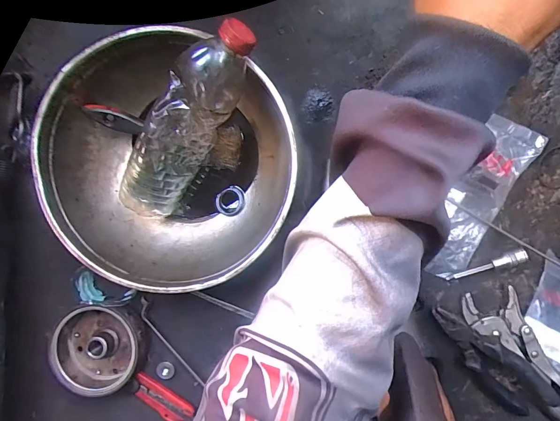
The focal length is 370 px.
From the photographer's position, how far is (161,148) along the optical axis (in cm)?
37.9

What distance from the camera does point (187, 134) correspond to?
371 mm

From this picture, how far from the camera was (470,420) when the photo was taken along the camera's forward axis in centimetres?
47.9

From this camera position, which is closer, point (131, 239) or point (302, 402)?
point (302, 402)

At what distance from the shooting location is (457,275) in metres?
0.458

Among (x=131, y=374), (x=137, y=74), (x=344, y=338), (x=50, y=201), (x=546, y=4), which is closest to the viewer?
(x=546, y=4)

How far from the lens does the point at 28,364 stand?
1.502ft

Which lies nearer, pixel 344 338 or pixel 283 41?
pixel 344 338

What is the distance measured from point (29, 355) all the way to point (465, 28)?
0.554m

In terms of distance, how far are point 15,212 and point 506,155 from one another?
0.568m

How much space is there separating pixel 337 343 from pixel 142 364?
1.261 ft

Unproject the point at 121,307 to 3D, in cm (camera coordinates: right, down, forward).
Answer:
(-18.9, 11.6, 44.3)

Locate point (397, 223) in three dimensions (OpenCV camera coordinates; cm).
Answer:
(5.4, 0.6, 17.0)

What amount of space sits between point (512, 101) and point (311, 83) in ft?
0.768

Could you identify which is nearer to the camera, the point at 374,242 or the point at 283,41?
the point at 374,242

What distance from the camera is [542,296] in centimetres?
45.8

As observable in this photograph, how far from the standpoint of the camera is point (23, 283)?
1.451ft

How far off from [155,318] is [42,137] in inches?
9.83

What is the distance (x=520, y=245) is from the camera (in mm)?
451

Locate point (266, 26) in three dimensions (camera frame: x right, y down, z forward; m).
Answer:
(-0.016, -0.216, 0.436)

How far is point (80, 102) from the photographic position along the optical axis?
1.273ft

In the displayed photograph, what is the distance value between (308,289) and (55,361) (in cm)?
40.1

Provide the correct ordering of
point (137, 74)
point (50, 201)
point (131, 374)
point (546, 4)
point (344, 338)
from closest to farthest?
point (546, 4), point (344, 338), point (50, 201), point (137, 74), point (131, 374)
